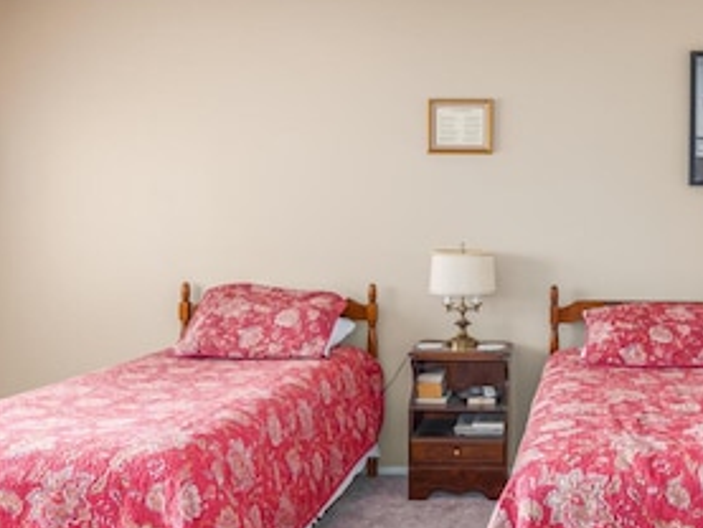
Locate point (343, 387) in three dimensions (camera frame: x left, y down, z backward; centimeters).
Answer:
(1, 57, -380)

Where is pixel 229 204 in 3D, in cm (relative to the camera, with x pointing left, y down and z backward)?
(63, -34, -459)

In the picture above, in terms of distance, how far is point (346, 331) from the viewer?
4.26 m

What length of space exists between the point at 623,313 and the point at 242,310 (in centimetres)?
188

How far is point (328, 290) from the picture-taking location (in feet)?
14.6

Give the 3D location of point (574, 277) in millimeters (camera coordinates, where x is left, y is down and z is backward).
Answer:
(-1213, 79, -4135)

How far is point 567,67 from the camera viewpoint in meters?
4.10

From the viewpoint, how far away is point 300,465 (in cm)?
311

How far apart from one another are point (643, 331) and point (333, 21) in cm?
237

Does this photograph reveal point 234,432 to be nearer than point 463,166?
Yes

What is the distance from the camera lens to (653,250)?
4.02m

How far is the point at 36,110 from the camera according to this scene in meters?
4.83

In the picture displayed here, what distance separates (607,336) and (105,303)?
2784 millimetres

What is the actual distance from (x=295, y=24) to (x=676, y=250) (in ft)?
7.98

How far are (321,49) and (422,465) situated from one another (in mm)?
2290

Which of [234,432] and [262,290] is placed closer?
[234,432]

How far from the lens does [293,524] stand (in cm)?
293

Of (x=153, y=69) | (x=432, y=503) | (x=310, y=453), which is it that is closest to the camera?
(x=310, y=453)

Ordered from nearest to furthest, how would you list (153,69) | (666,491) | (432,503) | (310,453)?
(666,491), (310,453), (432,503), (153,69)

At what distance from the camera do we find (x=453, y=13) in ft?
13.9

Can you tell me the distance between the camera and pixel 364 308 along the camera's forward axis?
436cm

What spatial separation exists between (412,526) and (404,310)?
3.93 feet

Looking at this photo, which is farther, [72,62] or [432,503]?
[72,62]
